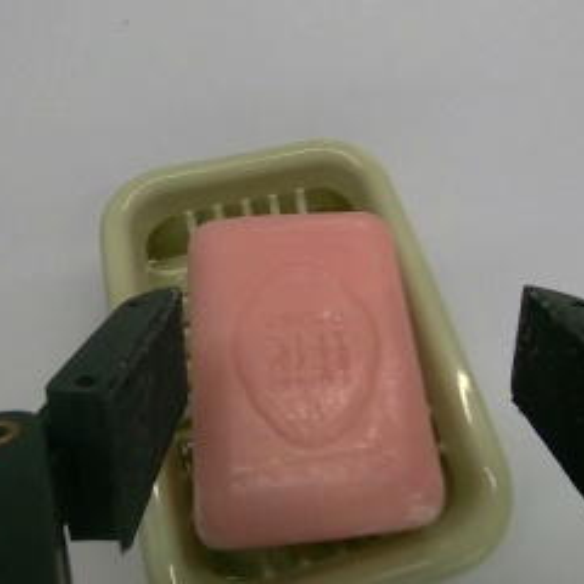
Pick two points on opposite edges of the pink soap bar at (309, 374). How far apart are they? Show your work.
Actual size ~ 7.5 cm
Endpoints: (297, 216), (322, 539)
Size in the image = sqrt((322 - 297)**2 + (539 - 216)**2) = 324 px
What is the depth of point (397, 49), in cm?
22.4
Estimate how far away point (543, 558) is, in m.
0.14
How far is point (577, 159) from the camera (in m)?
0.20
